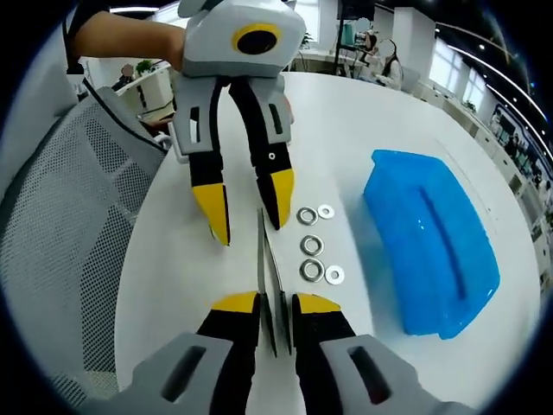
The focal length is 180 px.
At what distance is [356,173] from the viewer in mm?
203

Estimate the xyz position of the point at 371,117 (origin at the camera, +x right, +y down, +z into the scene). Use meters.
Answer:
(0.198, -0.201, 0.316)

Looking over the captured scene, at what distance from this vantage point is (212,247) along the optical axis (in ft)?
0.47

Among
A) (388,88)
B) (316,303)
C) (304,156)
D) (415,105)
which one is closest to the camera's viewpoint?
(316,303)

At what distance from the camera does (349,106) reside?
340 millimetres

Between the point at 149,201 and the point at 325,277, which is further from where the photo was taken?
the point at 149,201

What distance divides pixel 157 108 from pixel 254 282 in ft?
11.70

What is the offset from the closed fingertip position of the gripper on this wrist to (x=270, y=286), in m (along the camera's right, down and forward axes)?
(-0.009, -0.006, 0.002)

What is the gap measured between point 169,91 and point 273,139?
3.65 metres

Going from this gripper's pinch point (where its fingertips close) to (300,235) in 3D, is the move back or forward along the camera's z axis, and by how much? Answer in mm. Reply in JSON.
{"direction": "forward", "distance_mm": 28}

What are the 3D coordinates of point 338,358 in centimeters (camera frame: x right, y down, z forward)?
(2.1, 5.0, 4.5)

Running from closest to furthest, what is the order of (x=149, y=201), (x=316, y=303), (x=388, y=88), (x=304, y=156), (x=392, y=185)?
(x=316, y=303)
(x=392, y=185)
(x=149, y=201)
(x=304, y=156)
(x=388, y=88)

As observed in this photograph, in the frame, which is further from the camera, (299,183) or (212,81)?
(299,183)

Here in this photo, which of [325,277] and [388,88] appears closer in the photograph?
[325,277]

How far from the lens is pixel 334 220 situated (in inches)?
6.39

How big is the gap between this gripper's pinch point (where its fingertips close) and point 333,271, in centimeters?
4.3

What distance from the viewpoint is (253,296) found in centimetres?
10.0

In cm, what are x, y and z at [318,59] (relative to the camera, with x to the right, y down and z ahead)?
(45.5, -171.5, 148.9)

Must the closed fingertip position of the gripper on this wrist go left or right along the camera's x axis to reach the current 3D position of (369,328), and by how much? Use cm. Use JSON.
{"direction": "right", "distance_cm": 6.5}

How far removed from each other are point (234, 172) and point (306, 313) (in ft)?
0.54

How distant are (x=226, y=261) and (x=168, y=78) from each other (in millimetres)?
3724

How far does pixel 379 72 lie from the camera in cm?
140.9

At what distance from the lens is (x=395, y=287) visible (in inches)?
4.84

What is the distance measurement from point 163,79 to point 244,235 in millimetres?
3547

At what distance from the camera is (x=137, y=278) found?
0.12m

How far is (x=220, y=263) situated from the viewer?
0.449ft

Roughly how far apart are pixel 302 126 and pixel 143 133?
0.796 ft
